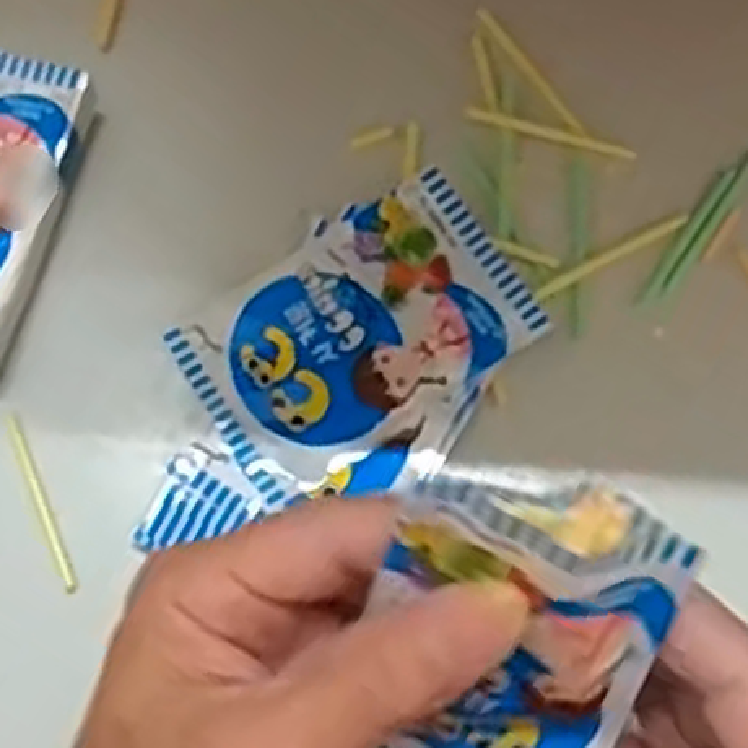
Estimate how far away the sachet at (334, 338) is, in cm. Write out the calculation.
Edge pixels: (231, 456), (506, 258)
Real size ~ 10.6 cm
Size in the image = sqrt((506 - 231)**2 + (456 - 258)**2) = 339 px
Focal length ~ 1240 px
Depth = focal length * real size / size in the image = 1240 * 10.6 / 339 = 38.8 cm
